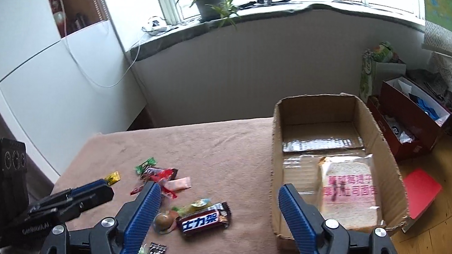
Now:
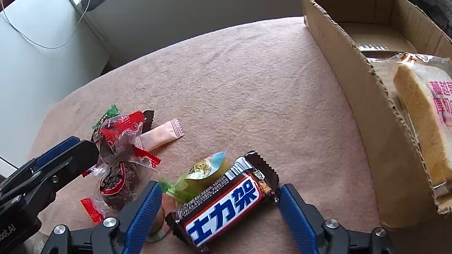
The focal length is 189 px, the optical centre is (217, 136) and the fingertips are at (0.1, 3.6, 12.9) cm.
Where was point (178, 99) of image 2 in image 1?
[192, 166]
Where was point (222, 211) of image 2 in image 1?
[199, 221]
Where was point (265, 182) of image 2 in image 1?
[224, 216]
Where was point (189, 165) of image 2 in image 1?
[191, 201]
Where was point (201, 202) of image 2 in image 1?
[192, 215]
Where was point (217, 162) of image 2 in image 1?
[205, 202]
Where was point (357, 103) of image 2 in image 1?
[277, 186]
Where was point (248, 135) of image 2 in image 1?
[222, 193]
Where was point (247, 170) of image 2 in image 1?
[218, 209]
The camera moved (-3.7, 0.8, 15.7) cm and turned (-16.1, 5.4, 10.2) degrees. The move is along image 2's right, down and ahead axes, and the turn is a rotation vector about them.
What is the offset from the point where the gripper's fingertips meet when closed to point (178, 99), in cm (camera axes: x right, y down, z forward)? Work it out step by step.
Same point in image 1: (192, 166)
Lens distortion: too large to triangulate
Depth by eye: about 19.8 cm
Right of the camera = (x - centre x) * depth / focal length = (178 - 217) * 19.8 / 189 = -4.1 cm
Down from the camera = (y - centre y) * depth / focal length = (99 - 136) * 19.8 / 189 = -3.9 cm
Offset = (right, down, depth) - fingertips = (-4.1, -3.9, 19.8) - (0.1, 3.6, 12.9) = (-4.2, -7.5, 6.9) cm
Would closing now pinch that exact spot? no
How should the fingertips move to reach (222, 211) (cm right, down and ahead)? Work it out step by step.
Same point in image 1: (199, 221)
Lens distortion: too large to triangulate
Depth by eye: about 10.5 cm
Right of the camera: about 0.3 cm
Down from the camera: about 4.5 cm
Offset = (right, down, depth) - fingertips = (0.3, 4.5, 10.5) - (0.1, 3.6, 12.9) = (0.2, 0.9, -2.4) cm
Would closing now pinch that exact spot? maybe
